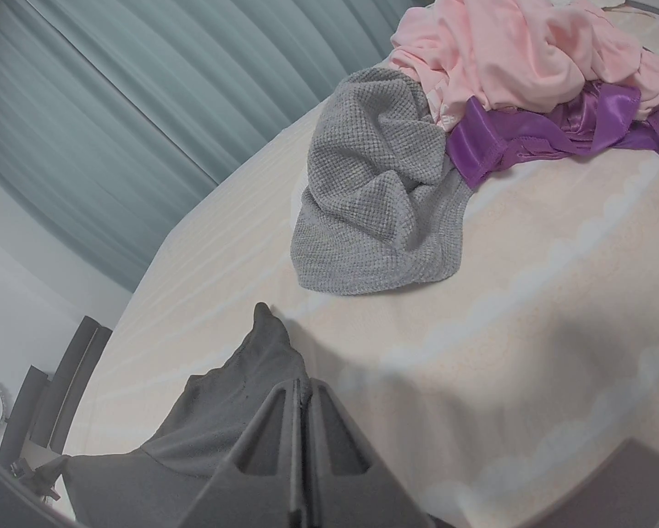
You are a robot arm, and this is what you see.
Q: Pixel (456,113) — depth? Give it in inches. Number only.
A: 6
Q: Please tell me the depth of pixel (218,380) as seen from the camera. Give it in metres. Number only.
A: 0.19
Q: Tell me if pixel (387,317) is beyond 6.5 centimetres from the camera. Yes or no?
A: Yes.
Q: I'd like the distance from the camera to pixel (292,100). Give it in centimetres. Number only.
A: 107
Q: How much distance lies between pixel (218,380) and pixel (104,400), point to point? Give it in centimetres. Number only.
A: 50
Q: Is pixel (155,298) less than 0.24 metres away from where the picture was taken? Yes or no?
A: No.
